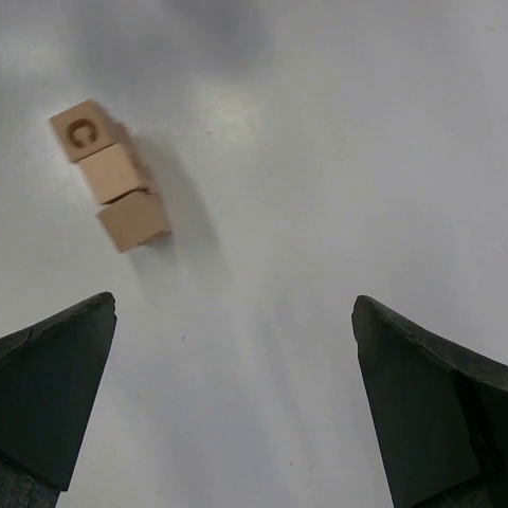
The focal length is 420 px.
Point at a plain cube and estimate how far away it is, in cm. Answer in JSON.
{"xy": [110, 169], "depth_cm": 25.9}
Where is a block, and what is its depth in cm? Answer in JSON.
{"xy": [134, 221], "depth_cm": 27.2}
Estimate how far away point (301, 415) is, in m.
0.398
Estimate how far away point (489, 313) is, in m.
0.401
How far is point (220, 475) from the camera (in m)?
0.399
